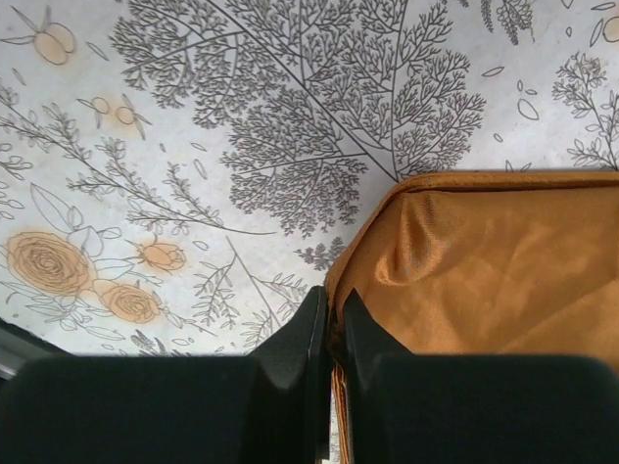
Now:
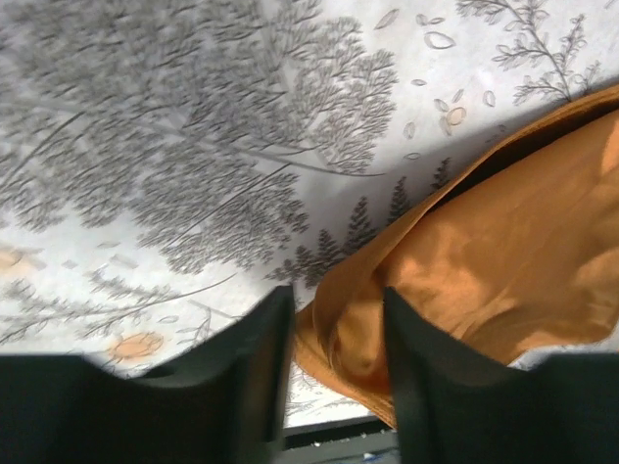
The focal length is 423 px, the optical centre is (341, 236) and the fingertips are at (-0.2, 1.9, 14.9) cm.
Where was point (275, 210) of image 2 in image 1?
[335, 190]
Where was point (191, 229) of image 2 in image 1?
[264, 169]
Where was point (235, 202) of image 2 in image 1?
[309, 164]
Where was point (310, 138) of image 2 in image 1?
[392, 140]
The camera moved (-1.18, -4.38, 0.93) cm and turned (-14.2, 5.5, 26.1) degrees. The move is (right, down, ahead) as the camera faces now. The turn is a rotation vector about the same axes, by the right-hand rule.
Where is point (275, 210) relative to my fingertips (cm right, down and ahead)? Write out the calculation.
In image 1: (335, 190)
Lens distortion: small
Without the rotation = (335, 190) rotated by (14.2, -5.5, -26.1) degrees = (248, 99)
Parallax in y = 99 − 210 = -111 px
Pixels from centre = 99 − 236 = -137 px
Depth = (focal length × move down − pixels from centre × move ahead) / parallax = (423 × (-4.38) − (-137) × 0.93) / (-111) = (-1852.74 − (-127.41)) / (-111) = -1725.33 / (-111) = 15.5 cm
Right of the camera = (x − centre x) × depth / focal length = (275 − 341) × 15.5 / 423 = -2.4 cm
Down from the camera = (y − centre y) × depth / focal length = (210 − 236) × 15.5 / 423 = -1.0 cm
Offset = (right, down, depth) − fingertips = (-2.4, -1.0, 15.5) − (-0.2, 1.9, 14.9) = (-2.2, -2.9, 0.6) cm
Would the fingertips close on that exact spot? no
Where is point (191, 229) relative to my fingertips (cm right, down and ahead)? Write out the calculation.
In image 1: (264, 169)
Lens distortion: small
Without the rotation = (264, 169) rotated by (14.2, -5.5, -26.1) degrees = (168, 111)
Parallax in y = 111 − 229 = -118 px
Pixels from centre = 111 − 236 = -125 px
Depth = (focal length × move down − pixels from centre × move ahead) / parallax = (423 × (-4.38) − (-125) × 0.93) / (-118) = (-1852.74 − (-116.25)) / (-118) = -1736.49 / (-118) = 14.7 cm
Right of the camera = (x − centre x) × depth / focal length = (191 − 341) × 14.7 / 423 = -5.2 cm
Down from the camera = (y − centre y) × depth / focal length = (229 − 236) × 14.7 / 423 = -0.2 cm
Offset = (right, down, depth) − fingertips = (-5.2, -0.2, 14.7) − (-0.2, 1.9, 14.9) = (-5.0, -2.1, -0.2) cm
Would the fingertips close on that exact spot? no
